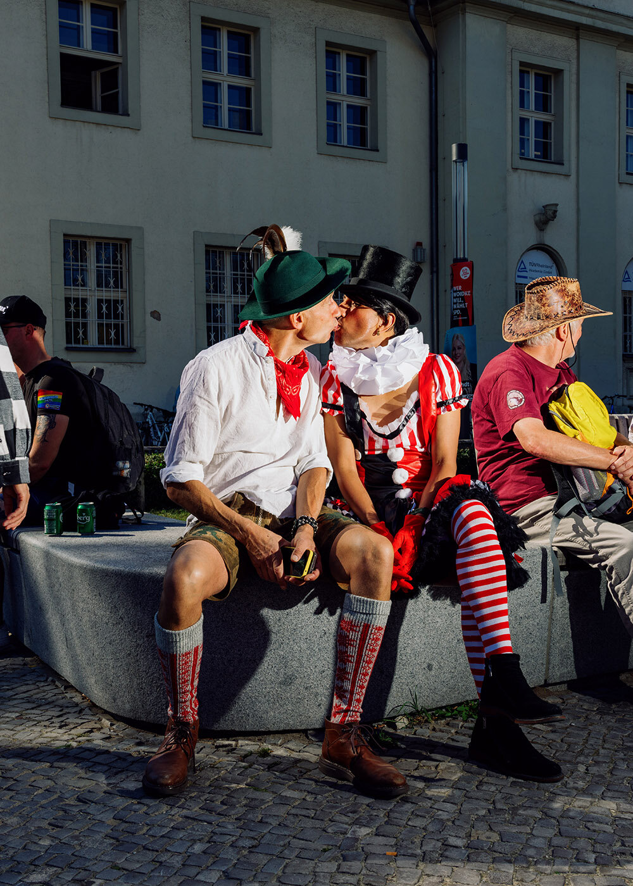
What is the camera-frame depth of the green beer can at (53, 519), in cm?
475.4
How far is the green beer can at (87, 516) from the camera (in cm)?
477.7
